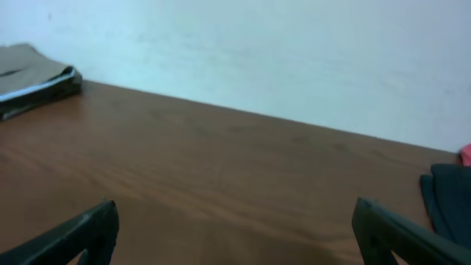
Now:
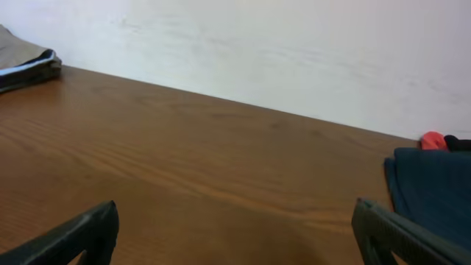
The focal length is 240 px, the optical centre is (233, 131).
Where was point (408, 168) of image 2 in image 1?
[450, 188]
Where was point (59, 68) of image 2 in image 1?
[79, 84]
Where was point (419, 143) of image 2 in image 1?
[459, 156]
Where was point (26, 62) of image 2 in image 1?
[48, 80]
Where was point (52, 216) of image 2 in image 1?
hidden
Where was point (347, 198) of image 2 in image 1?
hidden
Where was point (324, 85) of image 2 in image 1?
[349, 95]
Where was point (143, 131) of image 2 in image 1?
[160, 148]
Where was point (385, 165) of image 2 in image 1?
[421, 184]
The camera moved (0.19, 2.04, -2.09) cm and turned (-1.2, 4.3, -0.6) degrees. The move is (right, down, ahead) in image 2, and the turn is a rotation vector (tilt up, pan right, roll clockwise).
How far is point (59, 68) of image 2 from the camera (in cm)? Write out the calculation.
Match in image 1: (79, 84)
Lens distortion: small
Without the rotation = (79, 84) rotated by (1.2, -4.3, 0.6) degrees = (52, 74)
Disparity in x = 52 - 59 = -7 px, too small to triangulate
Estimated depth: about 58.7 cm
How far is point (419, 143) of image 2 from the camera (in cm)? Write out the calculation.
Match in image 1: (459, 156)
Lens distortion: small
Without the rotation = (459, 156) rotated by (1.2, -4.3, 0.6) degrees = (427, 152)
Disparity in y = 152 - 143 = 9 px, too small to triangulate
Estimated depth: about 55.4 cm
